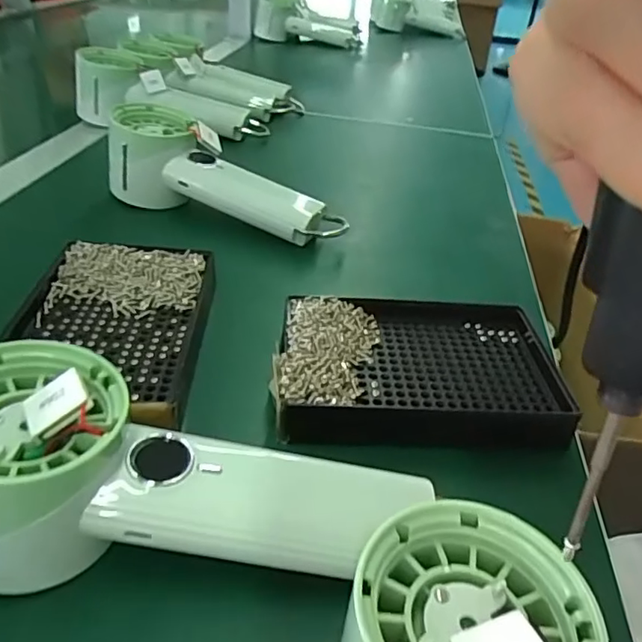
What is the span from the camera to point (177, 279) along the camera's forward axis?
0.34 meters

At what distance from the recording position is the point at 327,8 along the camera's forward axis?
2356 millimetres

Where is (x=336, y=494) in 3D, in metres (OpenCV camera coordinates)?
(0.006, 0.063, 0.211)

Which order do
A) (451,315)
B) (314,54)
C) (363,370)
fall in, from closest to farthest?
(363,370)
(451,315)
(314,54)

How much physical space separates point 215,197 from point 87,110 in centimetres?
24.2

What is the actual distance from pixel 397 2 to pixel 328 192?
837 millimetres

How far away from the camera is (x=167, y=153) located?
0.42m

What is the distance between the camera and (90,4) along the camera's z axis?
4.127 ft

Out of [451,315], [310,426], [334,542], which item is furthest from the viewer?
[451,315]

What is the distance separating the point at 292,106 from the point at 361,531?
564 millimetres

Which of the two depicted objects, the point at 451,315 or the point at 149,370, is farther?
the point at 451,315

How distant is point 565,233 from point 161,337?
1.12 meters

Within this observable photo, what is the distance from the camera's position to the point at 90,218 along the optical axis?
1.456 ft

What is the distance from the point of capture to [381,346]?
1.018ft

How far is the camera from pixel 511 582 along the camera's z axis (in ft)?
0.55

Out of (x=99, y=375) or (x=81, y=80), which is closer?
(x=99, y=375)

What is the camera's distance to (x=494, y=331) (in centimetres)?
33.1

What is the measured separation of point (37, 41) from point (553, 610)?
1.24 m

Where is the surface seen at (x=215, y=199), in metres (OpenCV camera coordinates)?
(-0.078, -0.090, 0.428)

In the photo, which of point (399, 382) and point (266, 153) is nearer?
point (399, 382)

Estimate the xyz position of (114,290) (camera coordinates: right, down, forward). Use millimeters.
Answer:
(-116, -17, 325)

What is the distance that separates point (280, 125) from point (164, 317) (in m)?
0.39

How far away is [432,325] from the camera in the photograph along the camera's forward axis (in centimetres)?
33.0
